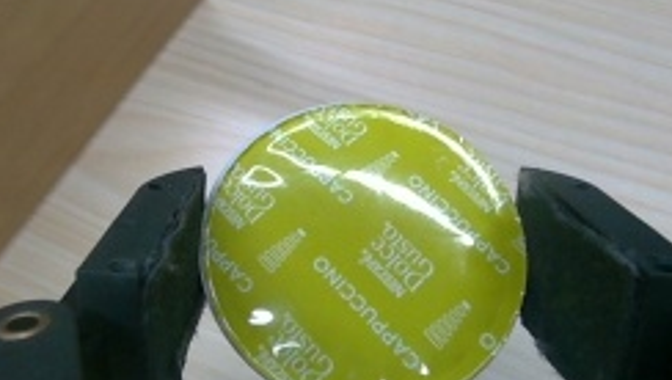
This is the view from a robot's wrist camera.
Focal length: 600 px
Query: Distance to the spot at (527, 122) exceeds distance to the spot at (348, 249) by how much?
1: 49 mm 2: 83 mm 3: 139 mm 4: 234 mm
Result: 3: 139 mm
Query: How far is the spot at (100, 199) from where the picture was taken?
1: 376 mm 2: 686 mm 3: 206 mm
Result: 3: 206 mm
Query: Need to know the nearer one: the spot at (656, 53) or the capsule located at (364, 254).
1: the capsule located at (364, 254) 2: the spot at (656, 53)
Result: 1: the capsule located at (364, 254)
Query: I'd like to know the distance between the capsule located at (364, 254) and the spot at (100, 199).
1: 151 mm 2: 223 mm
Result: 1: 151 mm
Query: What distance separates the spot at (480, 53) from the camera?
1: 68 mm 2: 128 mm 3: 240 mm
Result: 3: 240 mm
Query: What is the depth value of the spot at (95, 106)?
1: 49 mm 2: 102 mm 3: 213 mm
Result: 3: 213 mm
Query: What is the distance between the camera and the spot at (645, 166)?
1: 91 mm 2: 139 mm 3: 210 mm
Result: 3: 210 mm
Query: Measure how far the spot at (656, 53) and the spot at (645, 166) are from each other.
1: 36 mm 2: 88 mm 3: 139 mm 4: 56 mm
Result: 4: 56 mm
